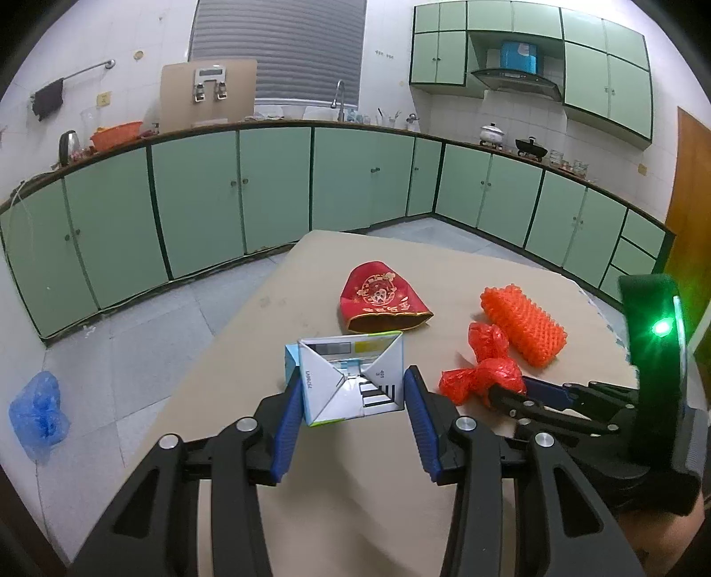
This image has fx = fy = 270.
How far is the flattened drink carton near (338,391) away from the spot at (333,344)? 0.02 m
Please tell me the depth of the spot at (460,126) as seen from the camera. 2.24 m
How far away from the viewer does the flattened drink carton near (338,391) sit? 0.11 m
So which is further, the spot at (156,258) or the spot at (333,344)? the spot at (156,258)
